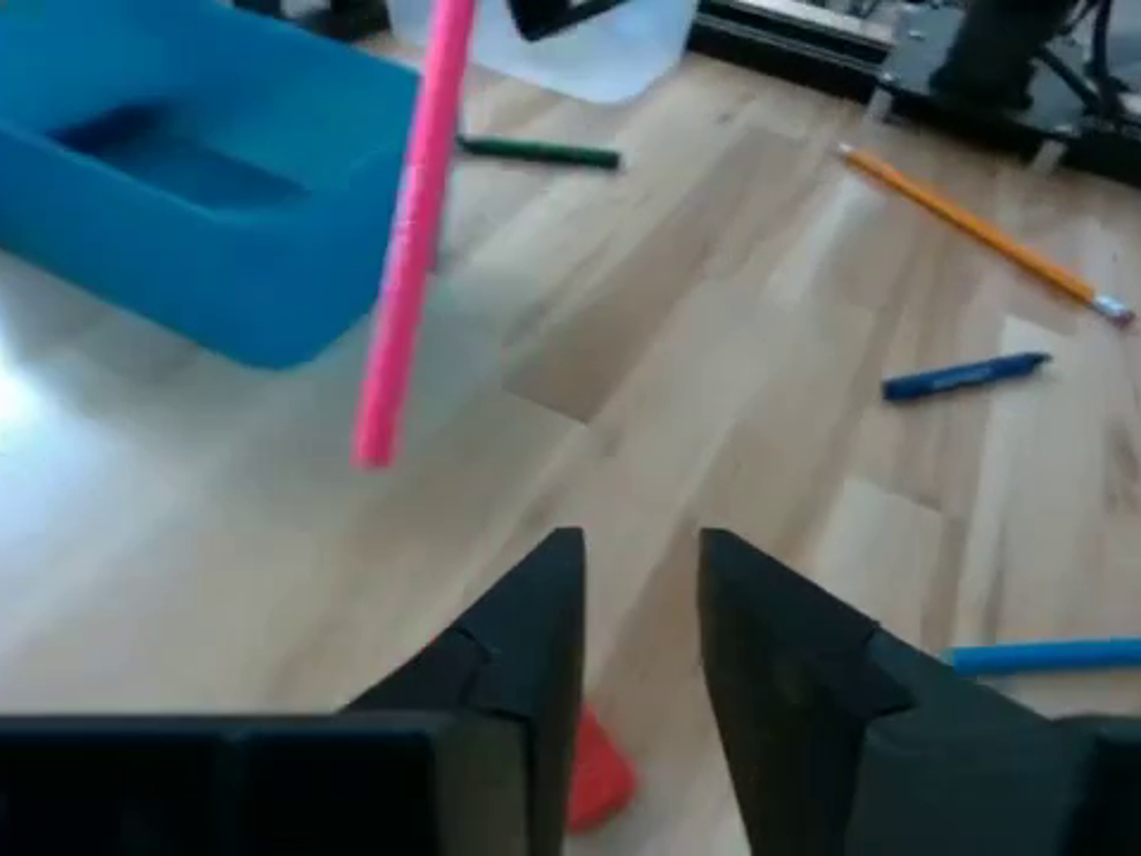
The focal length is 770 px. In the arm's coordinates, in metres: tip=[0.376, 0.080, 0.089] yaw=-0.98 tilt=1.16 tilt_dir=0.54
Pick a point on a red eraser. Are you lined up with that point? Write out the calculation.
Red eraser: pixel (597, 766)
Going straight down, the gripper lands at: (578, 836)
Gap right in the image ≈ 0.005 m
Gap up in the image ≈ 0.015 m
Image right, in the arm's axes = (cos(yaw), sin(yaw)) = (cos(-0.98), sin(-0.98)) = (0.557, -0.830)
Image up, in the arm's axes = (-sin(yaw), cos(yaw)) = (0.830, 0.557)
Move = gap right · image right + gap up · image up = 0.005 · (0.557, -0.830) + 0.015 · (0.830, 0.557) = (0.015, 0.004) m
Goal = tip + move = (0.376, 0.080) + (0.015, 0.004) = (0.391, 0.084) m
Distance to move = √(0.015² + 0.004²) = 0.016 m
Lined up (within 0.02 m)? 0.016 < 0.02, so yes
